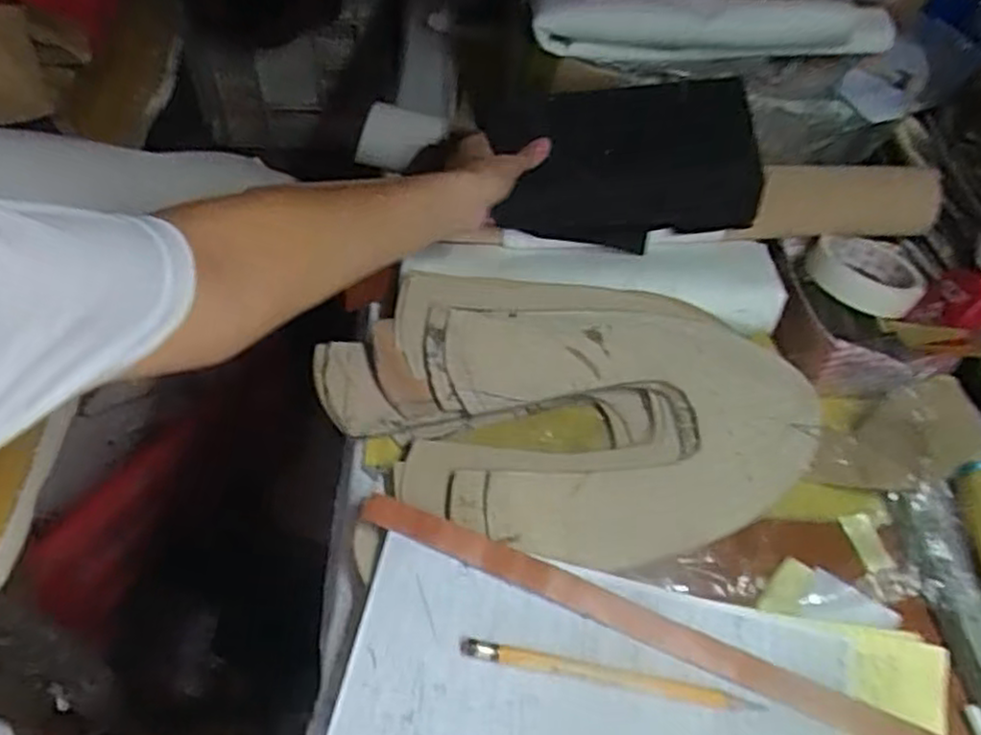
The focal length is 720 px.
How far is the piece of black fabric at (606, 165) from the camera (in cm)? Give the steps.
Endpoints: (491, 211), (764, 184)
True size ≈ 24.2 cm
Size in the image = √((764 − 491)² + (211 − 184)²) = 274 px
Distance from the camera = focal length × true size / size in the image = 720 × 24.2 / 274 = 63.6 cm
